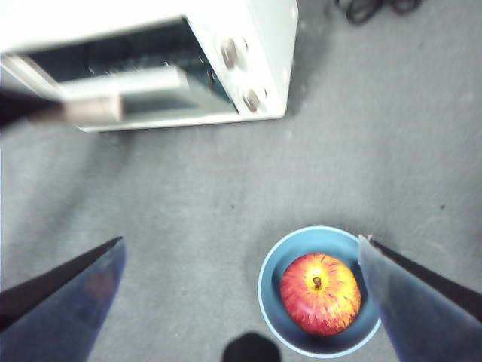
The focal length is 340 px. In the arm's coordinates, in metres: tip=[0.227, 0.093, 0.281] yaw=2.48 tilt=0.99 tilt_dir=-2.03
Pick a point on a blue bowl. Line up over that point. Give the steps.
Blue bowl: at (334, 241)
Spot straight below the gripper: (316, 340)
Error right in the picture ~ 0.029 m
Error up in the picture ~ 0.091 m
Picture right, in the arm's axes = (cos(yaw), sin(yaw)) = (cos(2.48), sin(2.48)) = (-0.789, 0.614)
Picture up, in the arm's axes = (-sin(yaw), cos(yaw)) = (-0.614, -0.789)
Move = error right * picture right + error up * picture up = 0.029 * (-0.789, 0.614) + 0.091 * (-0.614, -0.789) = (-0.079, -0.054) m
Goal = tip + move = (0.227, 0.093) + (-0.079, -0.054) = (0.148, 0.039) m
Length of the move = sqrt((-0.079)**2 + (-0.054)**2) = 0.096 m
Lined up to begin with (within 0.02 m)? 0.096 >= 0.02, so no
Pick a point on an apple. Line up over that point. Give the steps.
Apple: at (320, 290)
Spot straight below the gripper: (316, 340)
Error right in the picture ~ 0.012 m
Error up in the picture ~ 0.036 m
Picture right, in the arm's axes = (cos(yaw), sin(yaw)) = (cos(2.48), sin(2.48)) = (-0.789, 0.614)
Picture up, in the arm's axes = (-sin(yaw), cos(yaw)) = (-0.614, -0.789)
Move = error right * picture right + error up * picture up = 0.012 * (-0.789, 0.614) + 0.036 * (-0.614, -0.789) = (-0.032, -0.021) m
Goal = tip + move = (0.227, 0.093) + (-0.032, -0.021) = (0.195, 0.072) m
Length of the move = sqrt((-0.032)**2 + (-0.021)**2) = 0.038 m
Lined up to begin with (within 0.02 m)? 0.038 >= 0.02, so no
